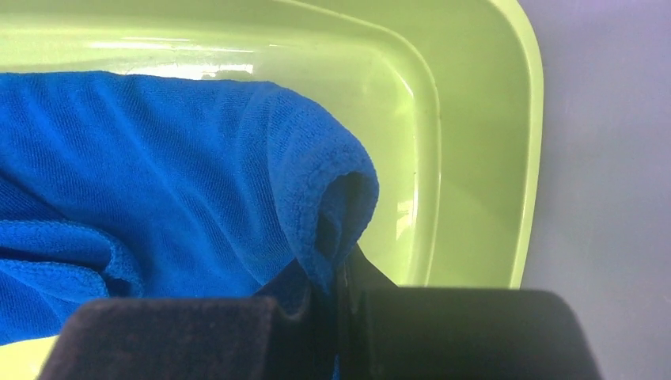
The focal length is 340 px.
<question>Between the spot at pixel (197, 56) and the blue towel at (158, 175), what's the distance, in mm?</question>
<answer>The distance is about 67mm.</answer>
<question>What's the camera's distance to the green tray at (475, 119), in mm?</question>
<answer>Looks like 201mm.</answer>
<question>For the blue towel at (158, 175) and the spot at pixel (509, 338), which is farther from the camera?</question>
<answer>The blue towel at (158, 175), it's more distant.</answer>
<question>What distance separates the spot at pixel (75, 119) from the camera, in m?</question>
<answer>0.16m or so.</answer>
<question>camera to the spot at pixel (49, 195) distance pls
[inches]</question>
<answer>Looks like 7in.</answer>
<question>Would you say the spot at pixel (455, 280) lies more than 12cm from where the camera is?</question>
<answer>Yes</answer>
